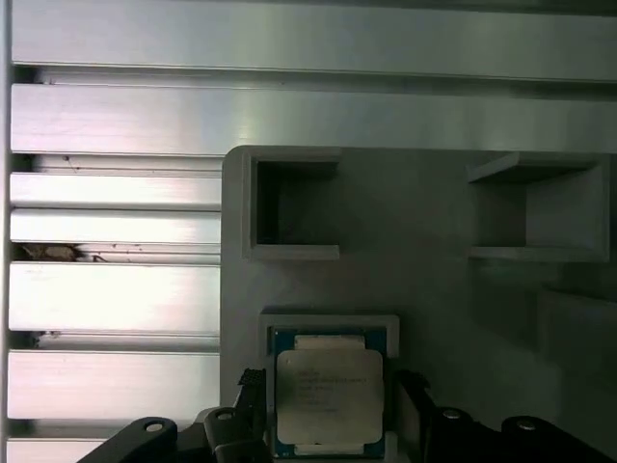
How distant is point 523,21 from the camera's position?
17.4 centimetres

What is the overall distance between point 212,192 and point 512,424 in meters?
0.140

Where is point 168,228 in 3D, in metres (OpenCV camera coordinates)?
(-0.063, -0.004, 0.172)

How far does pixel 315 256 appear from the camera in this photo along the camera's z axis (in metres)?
0.128

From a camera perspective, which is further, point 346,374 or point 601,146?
point 601,146

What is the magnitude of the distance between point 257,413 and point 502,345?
0.115 metres

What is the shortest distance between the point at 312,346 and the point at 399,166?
8.5 centimetres

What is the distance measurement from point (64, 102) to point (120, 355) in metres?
0.117

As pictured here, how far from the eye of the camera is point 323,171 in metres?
0.146

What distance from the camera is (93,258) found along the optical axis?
17.3cm

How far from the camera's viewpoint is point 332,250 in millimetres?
129

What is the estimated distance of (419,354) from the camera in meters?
0.167

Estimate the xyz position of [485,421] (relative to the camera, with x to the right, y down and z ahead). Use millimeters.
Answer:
(79, 83, 169)

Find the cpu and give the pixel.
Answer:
(330, 395)

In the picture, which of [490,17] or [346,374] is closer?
[346,374]

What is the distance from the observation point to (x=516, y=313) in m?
0.169

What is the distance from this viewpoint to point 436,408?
0.376ft
